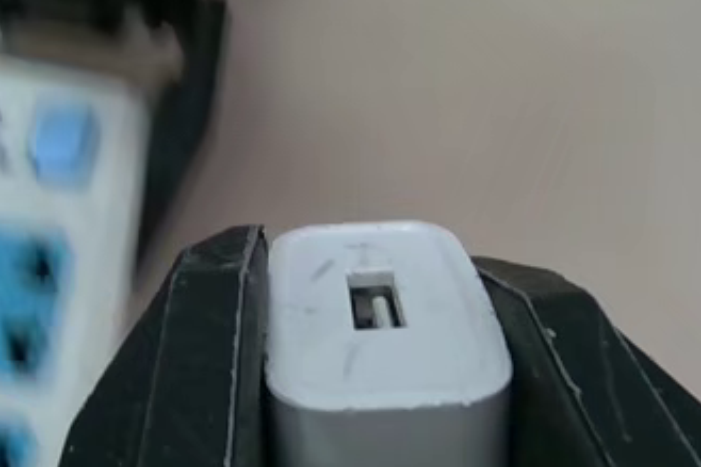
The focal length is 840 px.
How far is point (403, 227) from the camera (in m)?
0.095
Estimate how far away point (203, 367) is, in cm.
6.7
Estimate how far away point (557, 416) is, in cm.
6.6
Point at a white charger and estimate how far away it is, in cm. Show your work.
Location: (386, 355)
Edges: (273, 448), (506, 448)
Size in the image = 506 - 273 = 233 px
True size ~ 2.0 cm
Distance = focal length * true size / size in the image = 840 * 2.0 / 233 = 7.2 cm
